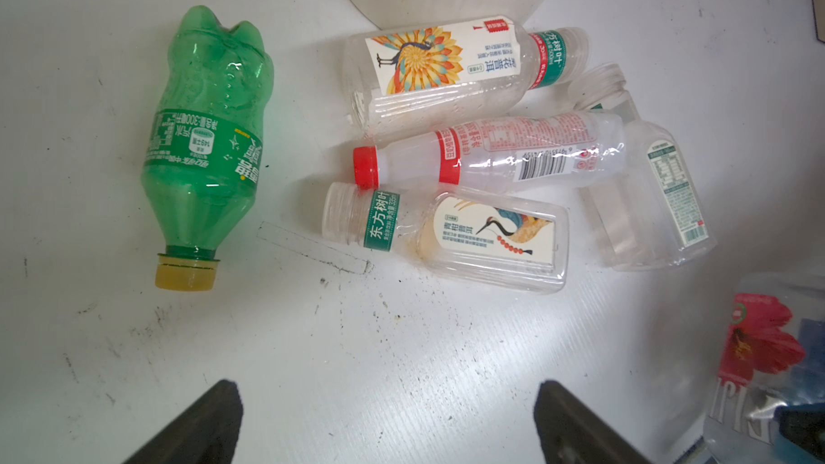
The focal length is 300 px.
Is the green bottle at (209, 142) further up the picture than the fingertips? Yes
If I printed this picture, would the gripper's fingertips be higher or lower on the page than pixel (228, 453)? Higher
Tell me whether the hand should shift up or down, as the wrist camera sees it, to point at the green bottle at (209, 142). Up
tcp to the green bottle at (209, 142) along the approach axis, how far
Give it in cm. ~11 centimeters
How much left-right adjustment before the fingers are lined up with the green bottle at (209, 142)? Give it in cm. Left 10 centimeters
